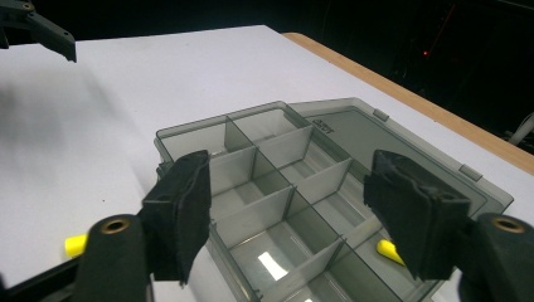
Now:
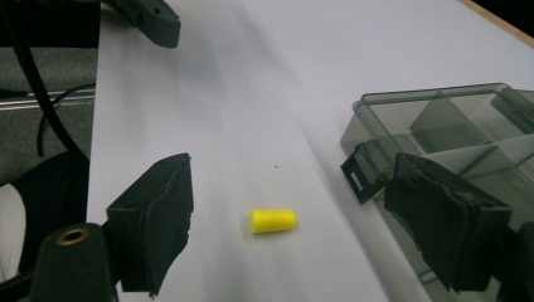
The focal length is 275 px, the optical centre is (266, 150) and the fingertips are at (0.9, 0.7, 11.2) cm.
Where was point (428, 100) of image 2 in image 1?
[222, 123]
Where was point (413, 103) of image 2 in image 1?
[210, 128]
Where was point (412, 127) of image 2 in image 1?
[225, 145]
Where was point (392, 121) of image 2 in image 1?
[190, 146]
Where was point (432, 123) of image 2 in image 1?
[240, 140]
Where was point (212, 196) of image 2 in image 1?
[38, 236]
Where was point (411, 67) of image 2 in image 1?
[239, 99]
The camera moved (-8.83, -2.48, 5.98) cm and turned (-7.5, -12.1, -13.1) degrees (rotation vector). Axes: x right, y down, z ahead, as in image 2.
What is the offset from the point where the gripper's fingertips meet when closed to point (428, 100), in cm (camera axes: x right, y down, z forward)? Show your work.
Match in image 1: (222, 123)
Lens distortion: small
Corrected for the turn = (222, 123) rotated by (7.5, 12.1, 13.1) degrees = (291, 84)
Disparity in x = 291 - 428 = -137 px
Pixels from centre = 291 - 266 = 25 px
Depth = (focal length * move right - pixels from centre * move ahead) / disparity = (275 * (-8.83) - 25 * 5.98) / (-137) = (-2428.25 - 149.5) / (-137) = -2577.75 / (-137) = 18.8 cm
Right of the camera = (x - centre x) * depth / focal length = (428 - 266) * 18.8 / 275 = 11.1 cm
Down from the camera = (y - centre y) * depth / focal length = (100 - 150) * 18.8 / 275 = -3.4 cm
From the fingertips = (right, down, depth) - fingertips = (11.1, -3.4, 18.8) - (0.9, 0.7, 11.2) = (10.2, -4.1, 7.6) cm
If I closed now, would that point be between the fingertips? no
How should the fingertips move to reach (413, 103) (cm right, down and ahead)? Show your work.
Match in image 1: (210, 128)
Lens distortion: small
Corrected for the turn = (210, 128) rotated by (7.5, 12.1, 13.1) degrees = (278, 86)
Disparity in x = 278 - 413 = -135 px
Pixels from centre = 278 - 266 = 12 px
Depth = (focal length * move right - pixels from centre * move ahead) / disparity = (275 * (-8.83) - 12 * 5.98) / (-135) = (-2428.25 - 71.76) / (-135) = -2500.01 / (-135) = 18.5 cm
Right of the camera = (x - centre x) * depth / focal length = (413 - 266) * 18.5 / 275 = 9.9 cm
Down from the camera = (y - centre y) * depth / focal length = (103 - 150) * 18.5 / 275 = -3.2 cm
From the fingertips = (right, down, depth) - fingertips = (9.9, -3.2, 18.5) - (0.9, 0.7, 11.2) = (9.0, -3.9, 7.3) cm
If I closed now, would that point be between the fingertips? no
